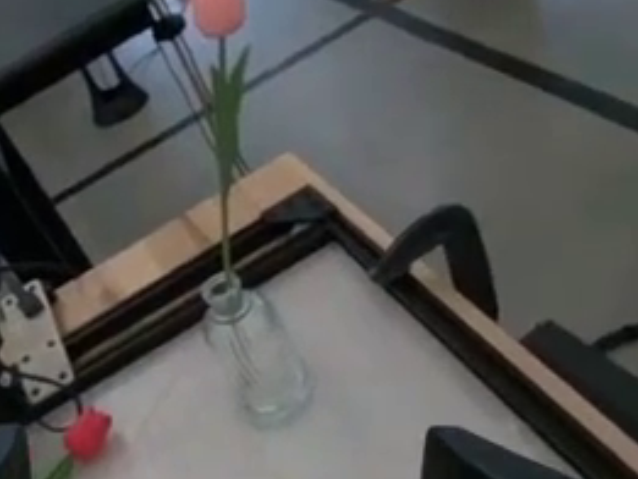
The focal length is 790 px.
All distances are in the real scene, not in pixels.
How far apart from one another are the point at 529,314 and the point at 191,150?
1.270 meters

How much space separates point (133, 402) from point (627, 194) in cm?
148.3

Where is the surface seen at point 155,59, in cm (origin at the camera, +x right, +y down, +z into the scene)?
(-66.1, -72.2, 323.2)

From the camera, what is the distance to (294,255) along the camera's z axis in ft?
2.549

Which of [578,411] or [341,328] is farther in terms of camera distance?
[341,328]

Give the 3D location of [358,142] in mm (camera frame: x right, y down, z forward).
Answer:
(100, -272, 2394)

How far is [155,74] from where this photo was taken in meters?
3.130

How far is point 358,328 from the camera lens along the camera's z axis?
2.284 feet

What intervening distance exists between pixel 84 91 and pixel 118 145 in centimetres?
60.8

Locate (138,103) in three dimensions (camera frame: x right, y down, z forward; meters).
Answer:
(-0.672, -0.505, 2.959)

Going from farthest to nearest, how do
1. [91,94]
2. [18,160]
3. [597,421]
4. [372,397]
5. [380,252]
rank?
[91,94] → [18,160] → [380,252] → [372,397] → [597,421]

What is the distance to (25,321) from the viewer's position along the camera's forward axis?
0.794 m

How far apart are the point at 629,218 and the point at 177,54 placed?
190.9cm

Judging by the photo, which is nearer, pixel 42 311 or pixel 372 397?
pixel 372 397

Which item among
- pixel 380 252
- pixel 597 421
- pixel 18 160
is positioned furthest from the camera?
pixel 18 160

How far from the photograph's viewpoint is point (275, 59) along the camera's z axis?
2903 mm

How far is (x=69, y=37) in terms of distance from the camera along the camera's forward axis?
1091 mm

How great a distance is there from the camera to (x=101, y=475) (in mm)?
652

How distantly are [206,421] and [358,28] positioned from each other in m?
2.428

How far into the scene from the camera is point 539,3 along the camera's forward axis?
265.9 centimetres

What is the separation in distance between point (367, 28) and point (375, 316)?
232.9cm

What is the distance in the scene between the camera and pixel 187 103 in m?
2.858
